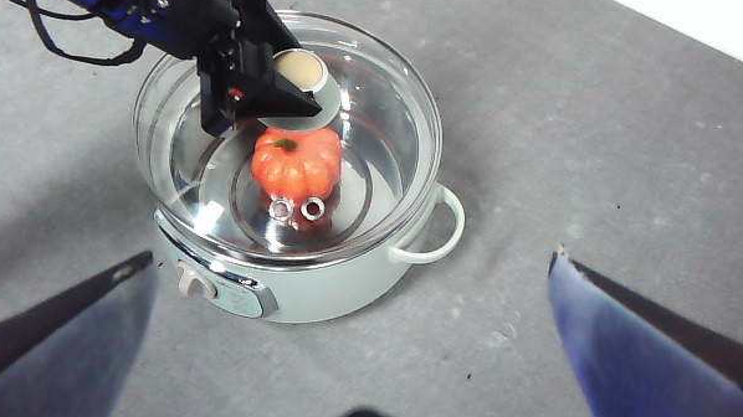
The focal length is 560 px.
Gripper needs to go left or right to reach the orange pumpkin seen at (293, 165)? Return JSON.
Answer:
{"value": "left"}
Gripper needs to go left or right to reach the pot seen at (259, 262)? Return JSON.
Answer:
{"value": "left"}
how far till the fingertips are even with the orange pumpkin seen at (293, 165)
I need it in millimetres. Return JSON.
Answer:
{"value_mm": 316}
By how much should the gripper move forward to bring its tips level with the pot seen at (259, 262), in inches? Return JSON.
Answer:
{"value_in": 9.0}
